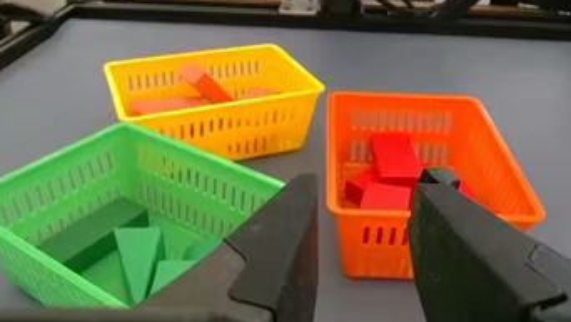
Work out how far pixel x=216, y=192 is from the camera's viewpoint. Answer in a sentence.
The camera is separated from pixel x=216, y=192 by 33.2 cm.
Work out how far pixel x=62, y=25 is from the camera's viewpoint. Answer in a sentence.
The camera is separated from pixel x=62, y=25 by 71.2 cm.
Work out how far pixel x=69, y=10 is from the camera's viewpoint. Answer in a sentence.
The camera is separated from pixel x=69, y=10 by 73.0 cm.
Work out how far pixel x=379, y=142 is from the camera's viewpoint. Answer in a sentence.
The camera is separated from pixel x=379, y=142 by 39.4 cm.
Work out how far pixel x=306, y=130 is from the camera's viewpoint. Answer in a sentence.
The camera is separated from pixel x=306, y=130 by 43.1 cm.
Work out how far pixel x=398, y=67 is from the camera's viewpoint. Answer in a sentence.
The camera is separated from pixel x=398, y=67 by 60.4 cm.
